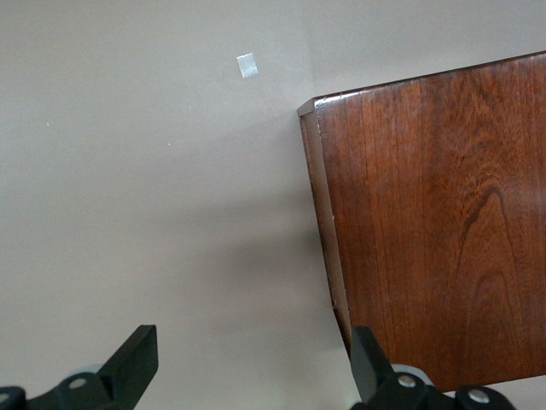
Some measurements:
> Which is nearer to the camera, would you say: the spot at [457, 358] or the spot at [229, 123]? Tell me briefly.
I'd say the spot at [457, 358].
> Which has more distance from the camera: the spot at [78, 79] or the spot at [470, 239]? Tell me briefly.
The spot at [78, 79] is the more distant one.
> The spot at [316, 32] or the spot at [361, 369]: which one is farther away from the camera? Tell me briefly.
The spot at [316, 32] is farther.
